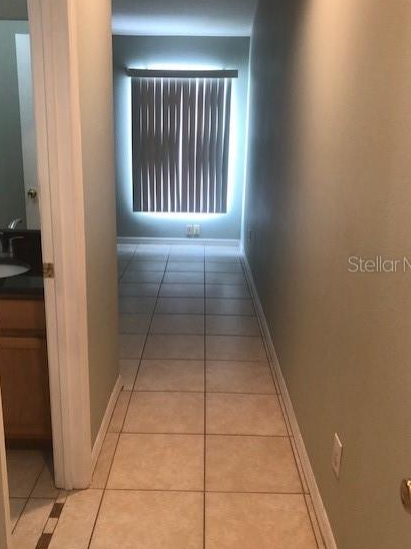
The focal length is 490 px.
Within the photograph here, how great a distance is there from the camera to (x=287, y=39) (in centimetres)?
266

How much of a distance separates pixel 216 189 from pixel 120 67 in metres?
1.81

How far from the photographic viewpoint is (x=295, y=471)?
209 cm

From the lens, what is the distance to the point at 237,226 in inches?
242

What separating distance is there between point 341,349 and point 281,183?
145 centimetres

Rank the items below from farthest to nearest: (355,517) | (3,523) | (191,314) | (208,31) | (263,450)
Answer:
(208,31) → (191,314) → (263,450) → (355,517) → (3,523)

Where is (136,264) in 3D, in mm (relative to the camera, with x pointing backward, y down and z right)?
(-5232, -103, -739)

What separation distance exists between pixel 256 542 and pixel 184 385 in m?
1.13

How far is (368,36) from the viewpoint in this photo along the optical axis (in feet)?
4.36

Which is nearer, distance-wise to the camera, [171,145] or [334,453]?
[334,453]

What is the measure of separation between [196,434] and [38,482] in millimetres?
727

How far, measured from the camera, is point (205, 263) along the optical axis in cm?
532

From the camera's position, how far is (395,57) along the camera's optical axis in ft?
3.74

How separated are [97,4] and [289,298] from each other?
1.58 meters

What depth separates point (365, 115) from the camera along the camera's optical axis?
135 cm

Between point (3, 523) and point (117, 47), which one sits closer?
point (3, 523)

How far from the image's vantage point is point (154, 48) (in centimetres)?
566

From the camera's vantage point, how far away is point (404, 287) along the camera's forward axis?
1.08 metres

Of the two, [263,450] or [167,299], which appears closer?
[263,450]

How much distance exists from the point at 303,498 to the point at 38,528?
0.99 meters

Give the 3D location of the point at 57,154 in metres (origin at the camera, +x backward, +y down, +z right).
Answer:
(-1.62, -0.40, -0.49)

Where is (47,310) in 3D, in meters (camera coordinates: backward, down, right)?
(-1.77, 0.13, -0.57)

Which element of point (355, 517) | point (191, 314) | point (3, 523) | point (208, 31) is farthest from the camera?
point (208, 31)
